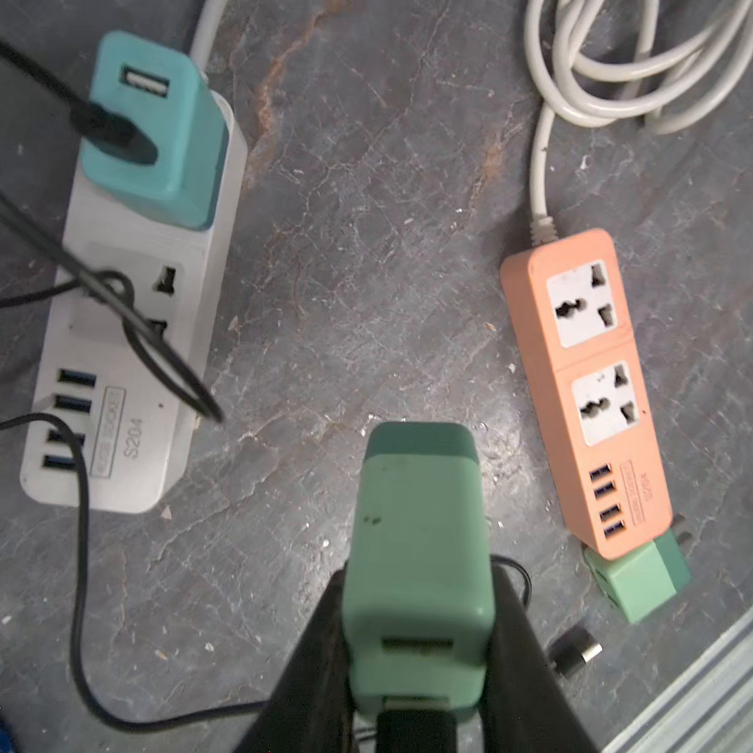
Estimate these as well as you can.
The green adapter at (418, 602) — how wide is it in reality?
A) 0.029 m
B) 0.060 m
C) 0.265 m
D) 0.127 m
A
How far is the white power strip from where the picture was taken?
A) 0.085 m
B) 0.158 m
B
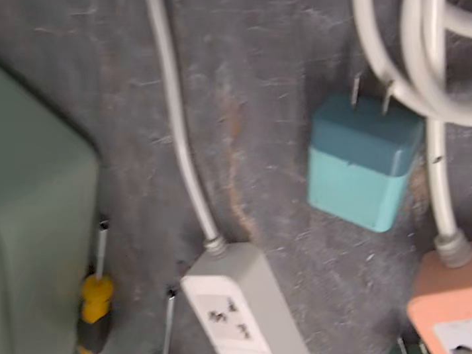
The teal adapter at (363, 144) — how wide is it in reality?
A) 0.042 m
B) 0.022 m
A
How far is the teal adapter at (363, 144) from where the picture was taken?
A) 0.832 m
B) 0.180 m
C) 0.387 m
B
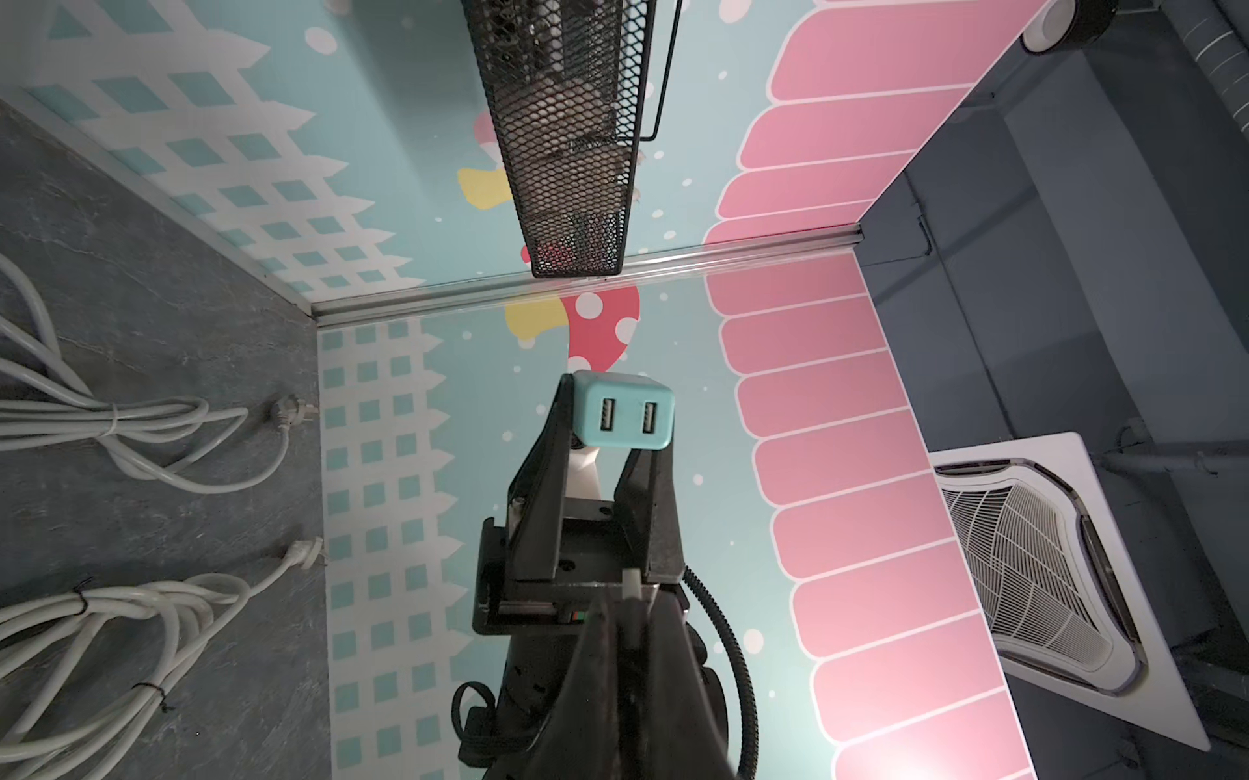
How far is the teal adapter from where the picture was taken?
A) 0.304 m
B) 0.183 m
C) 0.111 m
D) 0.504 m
B
